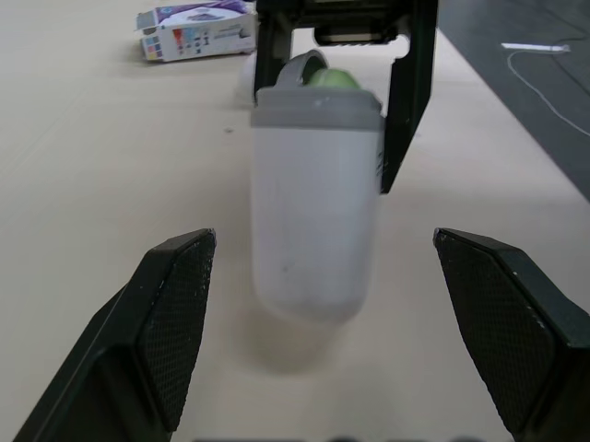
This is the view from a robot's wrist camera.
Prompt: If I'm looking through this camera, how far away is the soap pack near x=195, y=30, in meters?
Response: approx. 0.338 m

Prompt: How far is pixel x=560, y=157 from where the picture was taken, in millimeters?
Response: approx. 281 mm

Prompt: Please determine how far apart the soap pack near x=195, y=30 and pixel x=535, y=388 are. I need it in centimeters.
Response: approx. 37.3 cm

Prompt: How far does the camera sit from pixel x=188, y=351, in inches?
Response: approx. 3.1 in

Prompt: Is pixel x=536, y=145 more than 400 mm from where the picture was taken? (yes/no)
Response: no

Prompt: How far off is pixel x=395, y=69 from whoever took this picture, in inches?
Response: approx. 5.6 in

